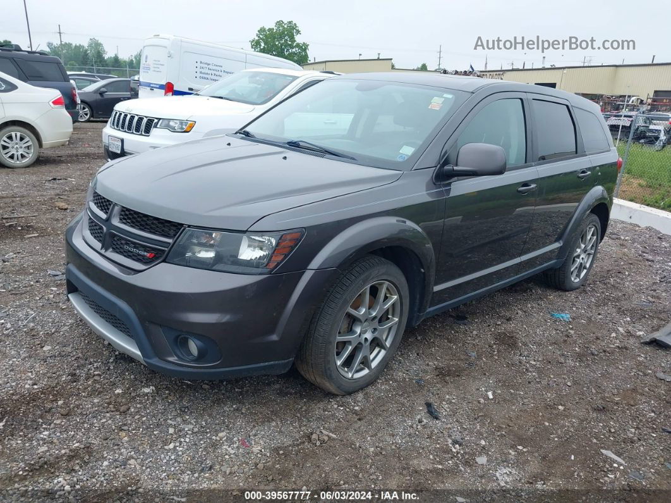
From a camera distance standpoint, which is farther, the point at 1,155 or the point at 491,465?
the point at 1,155

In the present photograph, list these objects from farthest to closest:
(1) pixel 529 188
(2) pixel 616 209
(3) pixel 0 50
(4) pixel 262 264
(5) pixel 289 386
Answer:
(3) pixel 0 50, (2) pixel 616 209, (1) pixel 529 188, (5) pixel 289 386, (4) pixel 262 264

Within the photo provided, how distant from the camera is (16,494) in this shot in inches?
89.0

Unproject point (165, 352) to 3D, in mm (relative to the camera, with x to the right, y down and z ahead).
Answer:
(-809, 479, 2592)

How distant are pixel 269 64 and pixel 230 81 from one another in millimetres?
4218

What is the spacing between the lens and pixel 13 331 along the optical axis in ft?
11.6

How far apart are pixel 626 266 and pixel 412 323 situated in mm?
3954

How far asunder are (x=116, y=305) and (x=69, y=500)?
862mm

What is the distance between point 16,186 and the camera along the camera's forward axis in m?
7.58

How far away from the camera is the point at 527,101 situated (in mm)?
4102

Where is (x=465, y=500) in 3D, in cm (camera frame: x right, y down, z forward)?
(59, 113, 247)

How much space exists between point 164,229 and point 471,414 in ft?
6.48

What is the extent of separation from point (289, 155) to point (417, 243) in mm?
957

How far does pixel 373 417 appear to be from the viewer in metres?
2.99

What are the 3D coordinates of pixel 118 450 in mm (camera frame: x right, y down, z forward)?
(-1022, 937, 2559)

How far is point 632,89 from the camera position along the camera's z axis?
43.6m

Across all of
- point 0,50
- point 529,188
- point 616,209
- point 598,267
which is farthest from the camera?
point 0,50

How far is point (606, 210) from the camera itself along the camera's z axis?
5.23 meters

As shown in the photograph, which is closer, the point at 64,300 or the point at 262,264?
the point at 262,264

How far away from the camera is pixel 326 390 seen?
303 centimetres

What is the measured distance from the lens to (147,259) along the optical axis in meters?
2.63

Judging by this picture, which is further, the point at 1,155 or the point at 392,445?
the point at 1,155

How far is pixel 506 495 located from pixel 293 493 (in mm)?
994
